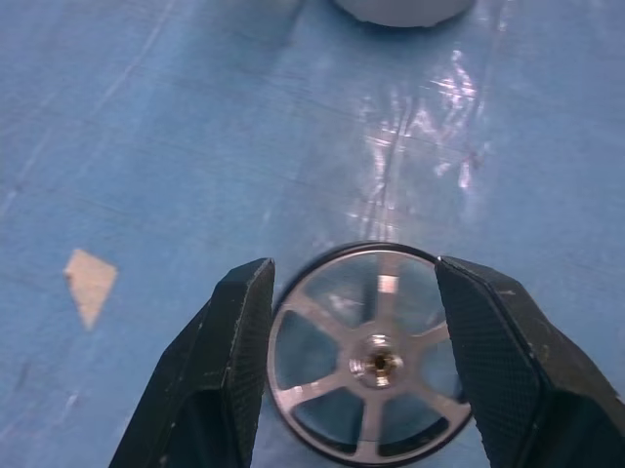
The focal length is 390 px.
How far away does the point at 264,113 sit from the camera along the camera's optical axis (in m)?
0.20

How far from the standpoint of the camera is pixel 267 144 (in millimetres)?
192

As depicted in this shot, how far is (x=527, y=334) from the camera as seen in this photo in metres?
0.07

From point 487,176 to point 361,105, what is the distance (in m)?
0.07

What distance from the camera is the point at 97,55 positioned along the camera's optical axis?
8.38 inches

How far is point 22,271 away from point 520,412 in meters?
0.21

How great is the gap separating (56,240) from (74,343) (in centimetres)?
5.2

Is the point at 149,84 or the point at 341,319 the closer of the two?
the point at 341,319

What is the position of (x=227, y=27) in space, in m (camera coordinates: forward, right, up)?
(0.212, -0.049, 0.118)

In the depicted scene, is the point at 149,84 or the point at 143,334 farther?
the point at 149,84

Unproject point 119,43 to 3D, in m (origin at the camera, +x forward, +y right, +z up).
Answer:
(0.214, -0.111, 0.111)

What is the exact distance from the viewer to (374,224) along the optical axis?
7.01 inches

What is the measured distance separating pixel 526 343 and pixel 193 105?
0.19 metres

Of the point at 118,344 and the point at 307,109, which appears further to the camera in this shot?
the point at 307,109

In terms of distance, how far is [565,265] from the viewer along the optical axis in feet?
0.55

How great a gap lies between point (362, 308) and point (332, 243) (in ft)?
0.11

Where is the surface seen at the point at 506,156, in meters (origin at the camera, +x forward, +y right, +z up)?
(0.183, 0.093, 0.039)

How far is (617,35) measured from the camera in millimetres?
196

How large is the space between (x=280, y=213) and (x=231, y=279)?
0.10m

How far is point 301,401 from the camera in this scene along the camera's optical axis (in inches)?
5.81

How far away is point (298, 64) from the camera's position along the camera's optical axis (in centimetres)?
20.3
